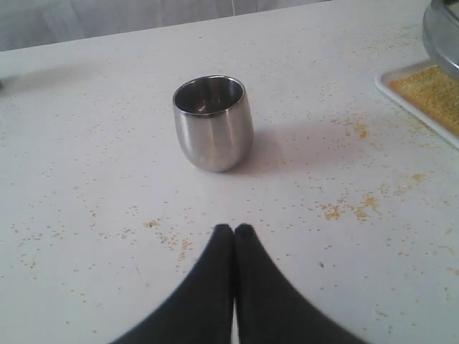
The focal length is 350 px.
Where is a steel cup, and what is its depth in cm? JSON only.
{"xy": [213, 122], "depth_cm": 30.4}
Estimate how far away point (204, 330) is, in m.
0.062
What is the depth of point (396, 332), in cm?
22.5
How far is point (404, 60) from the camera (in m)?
0.476
